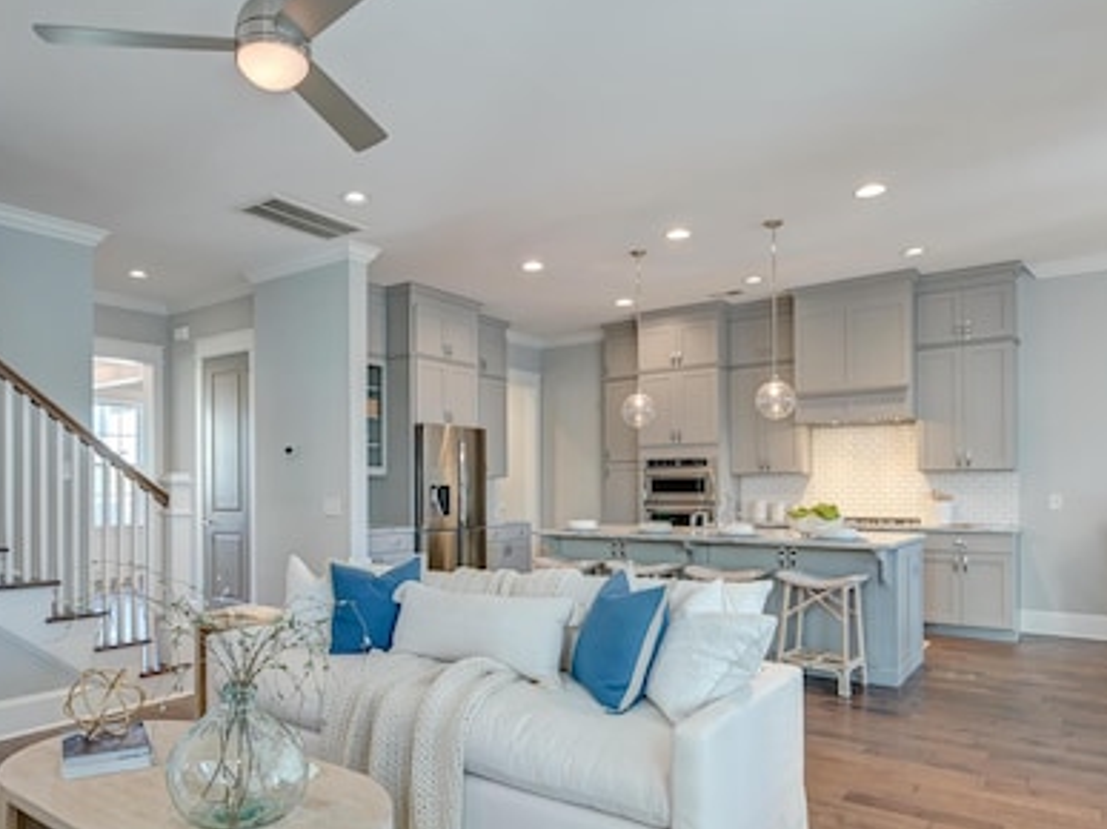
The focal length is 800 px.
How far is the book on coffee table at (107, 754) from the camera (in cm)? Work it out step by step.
Opposite edges: (61, 756), (151, 745)
Actual size ≈ 24.7 cm
Apparent size = √((151 - 61)² + (756 - 745)²) = 91 px
Distance from the camera = focal length × actual size / apparent size = 800 × 24.7 / 91 = 217.1 cm
